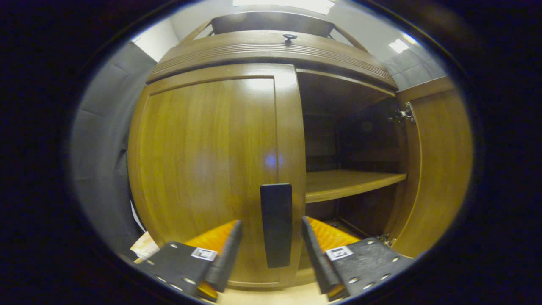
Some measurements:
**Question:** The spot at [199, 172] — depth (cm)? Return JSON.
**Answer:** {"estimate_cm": 15.5}

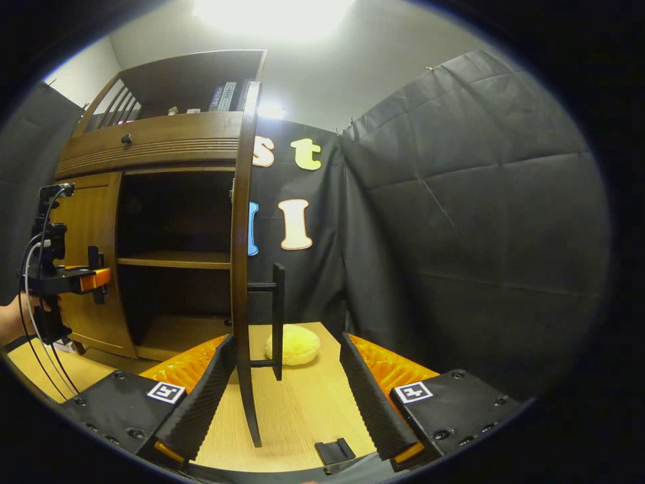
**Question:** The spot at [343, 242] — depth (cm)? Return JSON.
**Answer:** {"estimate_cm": 128.9}

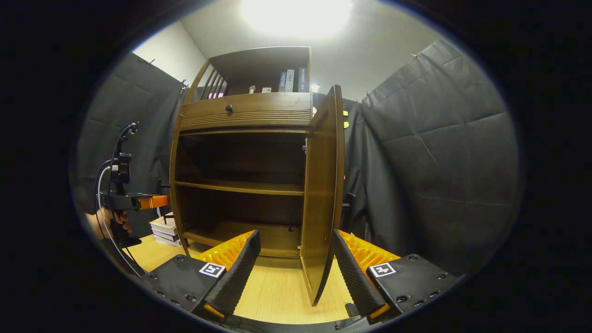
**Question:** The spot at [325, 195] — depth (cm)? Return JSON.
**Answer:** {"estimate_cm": 22.8}

